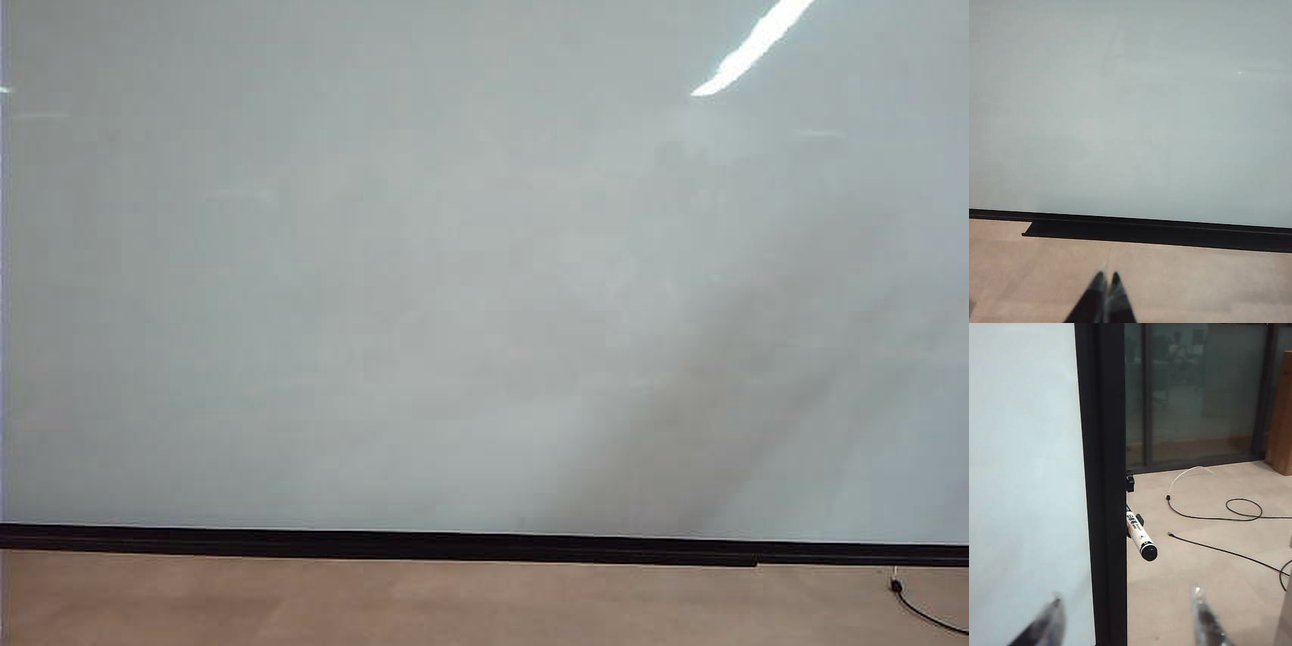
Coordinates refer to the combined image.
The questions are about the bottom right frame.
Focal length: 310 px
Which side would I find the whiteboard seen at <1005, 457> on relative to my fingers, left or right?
left
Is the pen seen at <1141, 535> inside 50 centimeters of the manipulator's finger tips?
yes
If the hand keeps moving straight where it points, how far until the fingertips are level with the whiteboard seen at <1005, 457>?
approximately 168 millimeters
